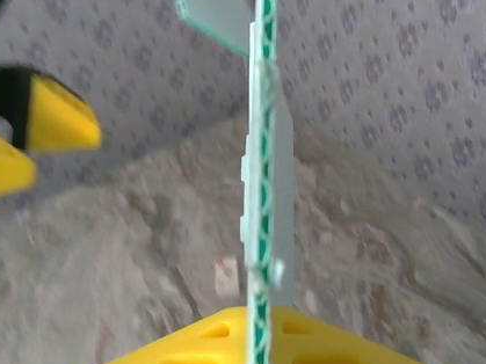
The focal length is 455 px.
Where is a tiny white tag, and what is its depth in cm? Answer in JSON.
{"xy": [224, 277], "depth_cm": 61.3}
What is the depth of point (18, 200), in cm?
83.2
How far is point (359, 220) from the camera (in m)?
0.68
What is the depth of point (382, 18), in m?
0.66
